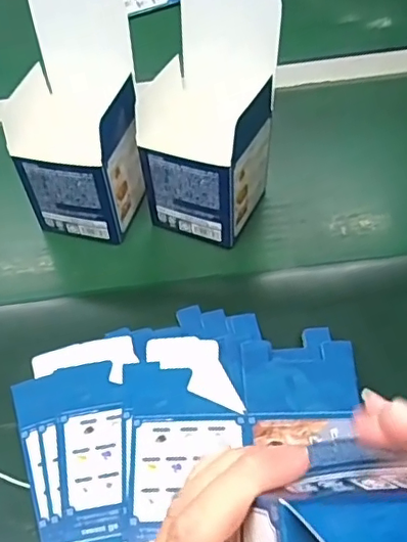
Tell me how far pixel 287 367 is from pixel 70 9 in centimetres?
31.8

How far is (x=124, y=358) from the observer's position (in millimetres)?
436

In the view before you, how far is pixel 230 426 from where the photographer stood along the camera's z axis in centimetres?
39.7

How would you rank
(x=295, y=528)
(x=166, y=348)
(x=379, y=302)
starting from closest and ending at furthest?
(x=295, y=528) < (x=166, y=348) < (x=379, y=302)

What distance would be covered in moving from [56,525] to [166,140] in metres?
0.29

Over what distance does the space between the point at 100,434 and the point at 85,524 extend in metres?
0.06

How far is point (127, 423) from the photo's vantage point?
40.4 centimetres

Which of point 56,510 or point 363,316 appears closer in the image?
point 56,510

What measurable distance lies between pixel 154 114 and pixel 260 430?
25.7 cm

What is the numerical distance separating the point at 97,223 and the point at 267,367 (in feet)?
0.65

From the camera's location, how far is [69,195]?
48.7 centimetres

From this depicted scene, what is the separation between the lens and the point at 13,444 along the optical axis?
1.336 feet

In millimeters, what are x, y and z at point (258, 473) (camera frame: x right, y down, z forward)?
(17, 65, 183)

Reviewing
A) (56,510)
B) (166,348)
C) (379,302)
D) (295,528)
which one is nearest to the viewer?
(295,528)

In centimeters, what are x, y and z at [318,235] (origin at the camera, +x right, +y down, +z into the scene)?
(10.1, -3.1, 51.9)

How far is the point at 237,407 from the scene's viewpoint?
408 millimetres

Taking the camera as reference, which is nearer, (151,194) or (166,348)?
(166,348)

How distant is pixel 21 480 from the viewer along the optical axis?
39.4 cm

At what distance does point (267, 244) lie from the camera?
1.691ft

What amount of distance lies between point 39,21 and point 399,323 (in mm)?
373

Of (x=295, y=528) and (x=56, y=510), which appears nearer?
(x=295, y=528)

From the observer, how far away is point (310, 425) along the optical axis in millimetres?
397

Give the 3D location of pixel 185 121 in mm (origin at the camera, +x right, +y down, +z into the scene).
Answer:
(-14, -118, 463)
